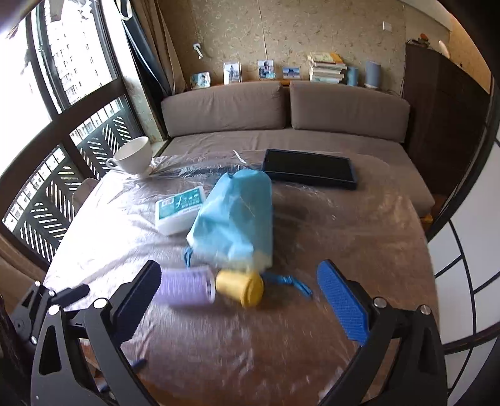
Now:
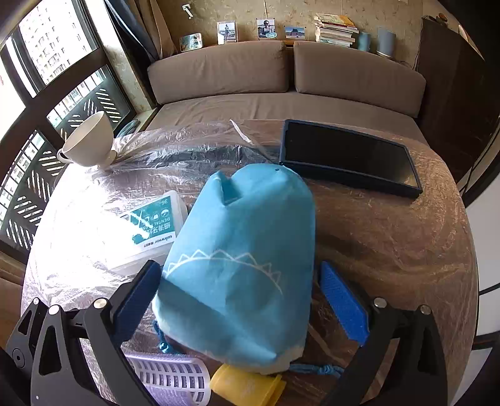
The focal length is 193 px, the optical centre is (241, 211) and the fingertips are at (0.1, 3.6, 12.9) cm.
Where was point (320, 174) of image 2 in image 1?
[286, 177]
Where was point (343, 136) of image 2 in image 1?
[304, 156]
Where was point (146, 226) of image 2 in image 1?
[184, 202]
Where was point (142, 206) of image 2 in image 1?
[181, 193]
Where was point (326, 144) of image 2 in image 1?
[290, 162]
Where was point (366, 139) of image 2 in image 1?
[320, 157]
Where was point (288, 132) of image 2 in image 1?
[267, 156]
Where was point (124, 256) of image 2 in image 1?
[170, 218]
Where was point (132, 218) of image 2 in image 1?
[175, 199]
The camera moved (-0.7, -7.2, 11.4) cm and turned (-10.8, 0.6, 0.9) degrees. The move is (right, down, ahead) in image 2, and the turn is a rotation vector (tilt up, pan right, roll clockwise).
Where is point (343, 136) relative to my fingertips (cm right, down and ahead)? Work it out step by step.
In image 1: (304, 156)
Lens distortion: too large to triangulate
Depth ≈ 17.1 cm
Right of the camera ≈ 10.7 cm
Down from the camera ≈ -7.9 cm
From the fingertips = (right, down, depth) − fingertips = (10.7, -7.9, 17.1) − (0.1, 3.6, 12.9) = (10.6, -11.5, 4.2) cm
Between the fingers? no
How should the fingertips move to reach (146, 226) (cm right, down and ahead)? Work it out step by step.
In image 1: (184, 202)
Lens distortion: small
Corrected for the turn = (184, 202) rotated by (10.8, -0.6, -0.9) degrees = (180, 166)
Parallax in y = 166 − 226 = -60 px
Pixels from centre = 166 − 211 = -45 px
Depth = (focal length × move down − pixels from centre × move ahead) / parallax = (193 × (-7.2) − (-45) × 11.4) / (-60) = (-1389.6 − (-513)) / (-60) = -876.6 / (-60) = 14.6 cm
Right of the camera ≈ -8.0 cm
Down from the camera ≈ 1.3 cm
From the fingertips = (right, down, depth) − fingertips = (-8.0, 1.3, 14.6) − (0.1, 3.6, 12.9) = (-8.1, -2.3, 1.7) cm
Between the fingers? no
